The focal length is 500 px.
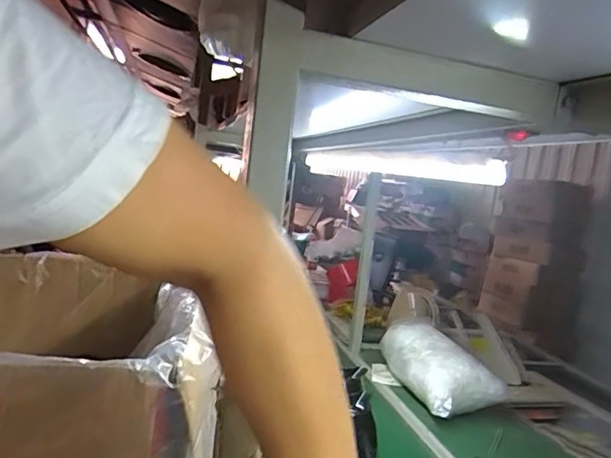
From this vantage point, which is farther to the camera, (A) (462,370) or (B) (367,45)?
(A) (462,370)

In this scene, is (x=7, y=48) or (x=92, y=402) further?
(x=92, y=402)

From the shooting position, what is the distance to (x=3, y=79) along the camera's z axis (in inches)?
7.68

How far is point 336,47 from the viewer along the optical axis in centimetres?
36.8

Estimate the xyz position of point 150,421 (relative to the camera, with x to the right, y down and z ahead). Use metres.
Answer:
(-0.160, 0.200, 0.531)

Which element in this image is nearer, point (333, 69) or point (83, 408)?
point (333, 69)

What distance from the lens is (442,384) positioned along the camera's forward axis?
4.279ft

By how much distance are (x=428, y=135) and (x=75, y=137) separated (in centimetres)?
55.5

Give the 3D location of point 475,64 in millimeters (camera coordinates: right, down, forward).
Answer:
(137, -132, 395)

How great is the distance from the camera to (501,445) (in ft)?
3.795

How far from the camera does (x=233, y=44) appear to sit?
51.1 centimetres

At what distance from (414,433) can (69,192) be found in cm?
120.3

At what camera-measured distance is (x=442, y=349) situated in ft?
4.552

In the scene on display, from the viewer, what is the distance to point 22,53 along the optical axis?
19.9cm

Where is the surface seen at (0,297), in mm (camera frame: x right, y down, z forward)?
(-634, 143, 1087)

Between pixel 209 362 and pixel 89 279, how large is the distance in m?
0.613

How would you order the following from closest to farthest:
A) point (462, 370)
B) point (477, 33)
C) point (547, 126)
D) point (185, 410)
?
point (477, 33) < point (547, 126) < point (185, 410) < point (462, 370)

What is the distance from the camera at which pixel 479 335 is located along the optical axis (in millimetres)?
2070

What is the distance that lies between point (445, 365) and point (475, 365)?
95mm

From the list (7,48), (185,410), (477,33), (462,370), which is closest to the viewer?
(7,48)

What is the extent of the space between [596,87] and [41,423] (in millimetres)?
598

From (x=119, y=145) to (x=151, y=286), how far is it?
931 mm

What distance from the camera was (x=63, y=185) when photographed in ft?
0.713
